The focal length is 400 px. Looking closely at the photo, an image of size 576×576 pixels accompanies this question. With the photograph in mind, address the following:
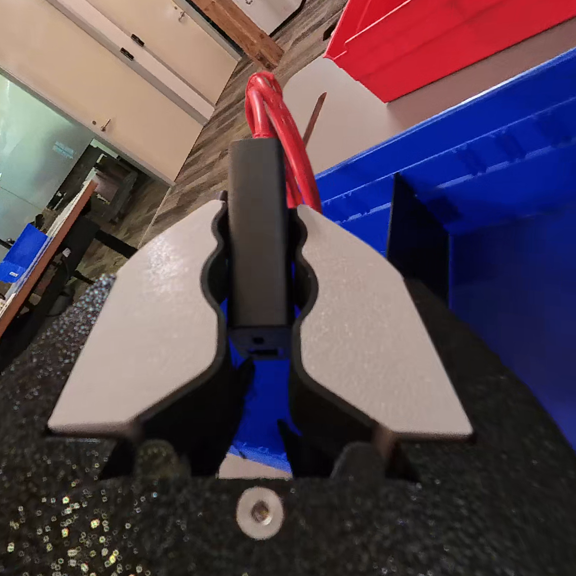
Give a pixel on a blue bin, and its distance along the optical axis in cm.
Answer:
[551, 225], 27.5 cm

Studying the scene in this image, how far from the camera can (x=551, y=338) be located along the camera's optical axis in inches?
9.77

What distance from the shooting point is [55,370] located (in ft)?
0.232

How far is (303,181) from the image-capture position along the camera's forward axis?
0.150 m

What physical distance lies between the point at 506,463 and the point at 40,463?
0.068m

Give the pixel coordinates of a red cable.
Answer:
(293, 149)

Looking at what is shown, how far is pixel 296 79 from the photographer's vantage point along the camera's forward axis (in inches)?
30.81

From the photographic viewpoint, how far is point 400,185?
0.941 ft

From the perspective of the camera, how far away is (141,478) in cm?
5.8

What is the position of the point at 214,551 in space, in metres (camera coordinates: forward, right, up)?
(0.050, -0.009, -0.030)

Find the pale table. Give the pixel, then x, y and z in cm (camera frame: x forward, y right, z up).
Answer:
(341, 112), at (56.6, 7.6, 26.6)

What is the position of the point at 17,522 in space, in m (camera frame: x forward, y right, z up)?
(0.053, -0.036, -0.030)

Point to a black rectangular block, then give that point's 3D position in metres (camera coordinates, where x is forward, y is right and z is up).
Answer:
(256, 225), at (0.108, -0.009, 0.019)

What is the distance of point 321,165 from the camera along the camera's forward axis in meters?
0.537

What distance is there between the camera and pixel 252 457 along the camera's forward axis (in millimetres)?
266
